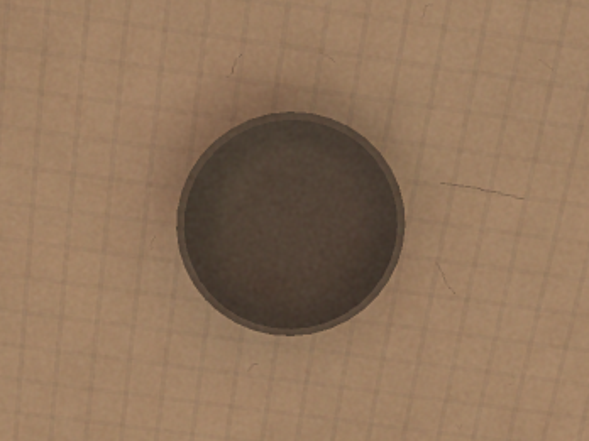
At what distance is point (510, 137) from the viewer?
34.3 centimetres

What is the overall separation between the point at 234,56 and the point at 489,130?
0.109 meters

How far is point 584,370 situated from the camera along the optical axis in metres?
0.364

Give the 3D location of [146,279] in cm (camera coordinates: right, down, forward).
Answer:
(-6.3, 2.5, 34.6)

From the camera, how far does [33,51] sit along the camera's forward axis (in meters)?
0.326

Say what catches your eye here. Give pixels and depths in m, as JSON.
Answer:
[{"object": "bowl", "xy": [290, 223], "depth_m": 0.341}]

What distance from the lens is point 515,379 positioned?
363 millimetres

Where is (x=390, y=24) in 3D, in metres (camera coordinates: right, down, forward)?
(0.038, -0.078, 0.332)

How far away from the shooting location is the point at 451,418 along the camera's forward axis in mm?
365

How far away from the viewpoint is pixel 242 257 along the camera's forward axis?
34.2 cm

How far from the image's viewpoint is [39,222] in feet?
1.112

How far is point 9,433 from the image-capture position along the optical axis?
356mm
